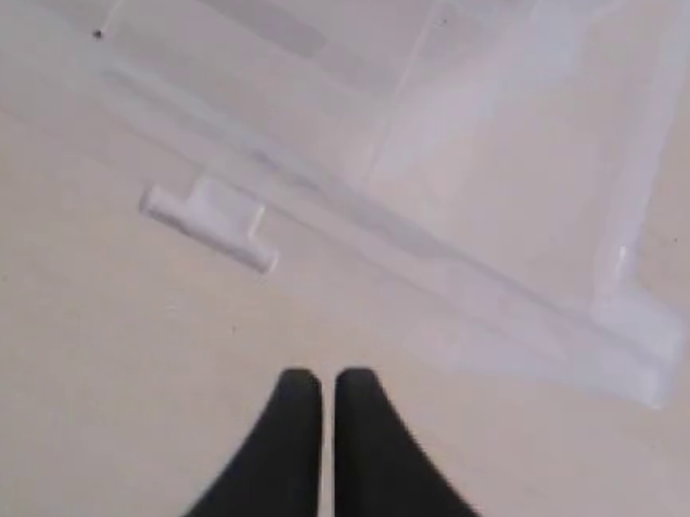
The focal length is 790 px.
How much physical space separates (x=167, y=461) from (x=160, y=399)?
0.91 inches

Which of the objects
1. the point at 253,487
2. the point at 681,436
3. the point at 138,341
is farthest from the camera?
the point at 681,436

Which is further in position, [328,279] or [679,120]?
[679,120]

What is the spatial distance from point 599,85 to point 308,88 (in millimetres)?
185

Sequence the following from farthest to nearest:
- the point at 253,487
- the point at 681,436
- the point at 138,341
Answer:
the point at 681,436, the point at 138,341, the point at 253,487

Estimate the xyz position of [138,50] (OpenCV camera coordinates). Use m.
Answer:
(-0.086, -0.087, 0.325)

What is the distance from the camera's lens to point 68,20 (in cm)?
31.3

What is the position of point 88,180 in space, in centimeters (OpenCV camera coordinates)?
(-10.0, -3.1, 30.8)

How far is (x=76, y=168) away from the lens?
0.307 m

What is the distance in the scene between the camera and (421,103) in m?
0.387

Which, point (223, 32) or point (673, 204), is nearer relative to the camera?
point (223, 32)

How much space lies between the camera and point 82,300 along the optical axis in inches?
11.78

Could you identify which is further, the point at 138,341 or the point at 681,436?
the point at 681,436

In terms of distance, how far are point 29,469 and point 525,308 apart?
0.755ft

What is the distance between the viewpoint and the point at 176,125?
0.313 m

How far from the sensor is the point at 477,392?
1.217 ft

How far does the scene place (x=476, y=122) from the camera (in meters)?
0.400

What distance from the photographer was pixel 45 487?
11.14 inches

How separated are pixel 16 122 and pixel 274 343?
0.437 feet

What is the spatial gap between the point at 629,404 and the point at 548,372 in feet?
0.175

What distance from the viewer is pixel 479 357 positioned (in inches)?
14.73

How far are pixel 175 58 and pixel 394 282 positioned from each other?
138mm

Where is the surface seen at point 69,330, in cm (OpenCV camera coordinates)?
(-10.2, 2.7, 29.5)
